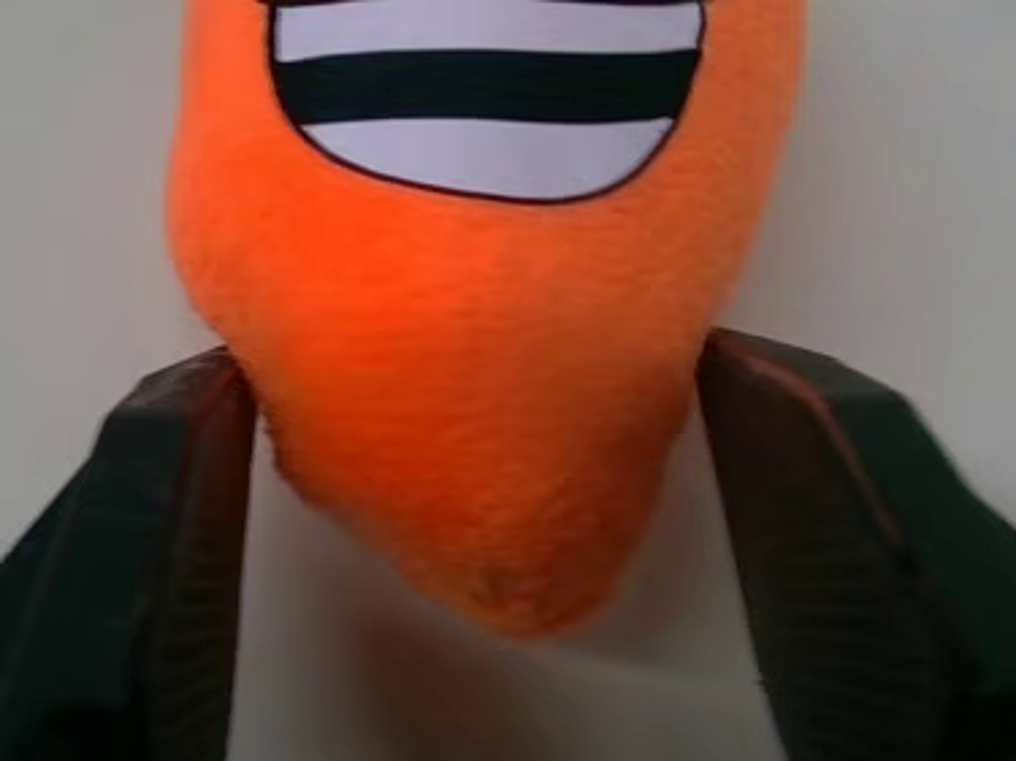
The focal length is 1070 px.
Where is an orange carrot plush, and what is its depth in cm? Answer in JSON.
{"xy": [502, 1], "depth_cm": 9.5}
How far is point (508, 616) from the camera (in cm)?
8.8
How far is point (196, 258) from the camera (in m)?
0.099
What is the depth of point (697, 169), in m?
0.093
